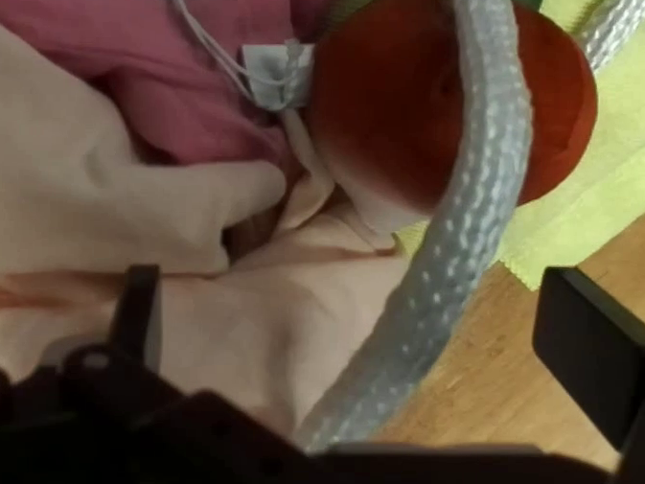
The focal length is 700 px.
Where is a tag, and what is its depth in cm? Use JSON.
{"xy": [278, 84], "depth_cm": 19.8}
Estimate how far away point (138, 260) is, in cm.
17.3
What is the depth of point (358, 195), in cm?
21.7
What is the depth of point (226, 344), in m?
0.174
